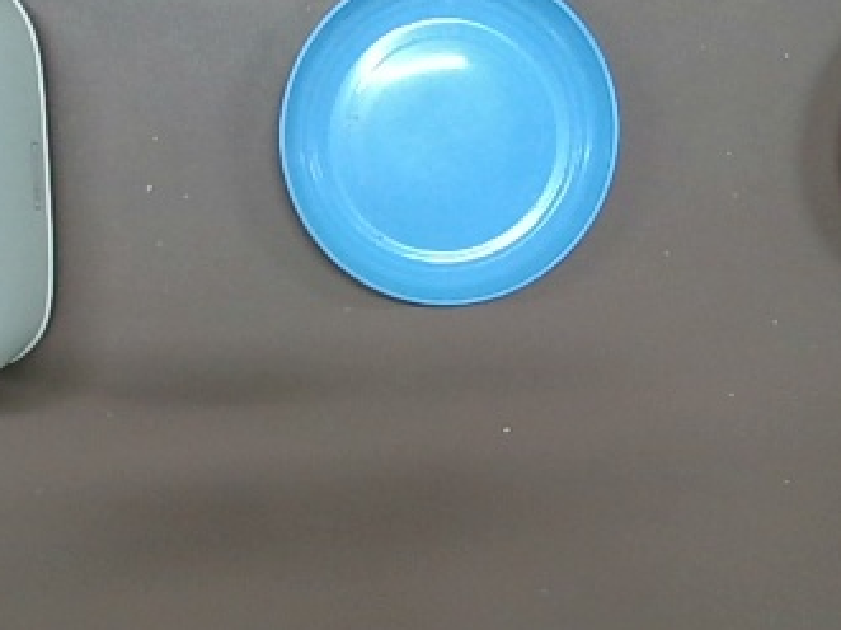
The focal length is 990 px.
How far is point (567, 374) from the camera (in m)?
0.63
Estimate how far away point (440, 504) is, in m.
0.64
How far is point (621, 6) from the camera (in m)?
0.59
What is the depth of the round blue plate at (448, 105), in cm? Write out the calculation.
Real size ~ 19.8 cm
Edges: (280, 133), (618, 133)
Size in the image = 618 - 280 = 338 px
Depth = focal length * real size / size in the image = 990 * 19.8 / 338 = 58.0 cm
